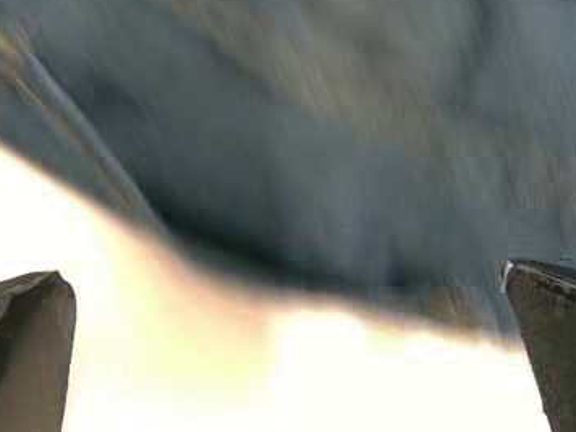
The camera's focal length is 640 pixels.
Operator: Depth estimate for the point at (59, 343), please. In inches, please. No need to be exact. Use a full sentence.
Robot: Relative to the camera, the point at (59, 343) sits at a depth of 4 in.
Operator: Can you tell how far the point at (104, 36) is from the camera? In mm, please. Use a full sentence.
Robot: The point at (104, 36) has a depth from the camera of 174 mm.
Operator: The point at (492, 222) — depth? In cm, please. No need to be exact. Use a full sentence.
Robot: From the viewpoint of this photo, the point at (492, 222) is 16 cm away.
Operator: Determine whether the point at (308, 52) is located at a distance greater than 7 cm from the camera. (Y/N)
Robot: Y
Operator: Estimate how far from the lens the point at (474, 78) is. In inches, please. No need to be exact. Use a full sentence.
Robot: From the viewpoint of this photo, the point at (474, 78) is 7 in away.
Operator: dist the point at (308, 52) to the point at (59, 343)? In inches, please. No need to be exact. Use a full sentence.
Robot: The distance of the point at (308, 52) from the point at (59, 343) is about 4 in.
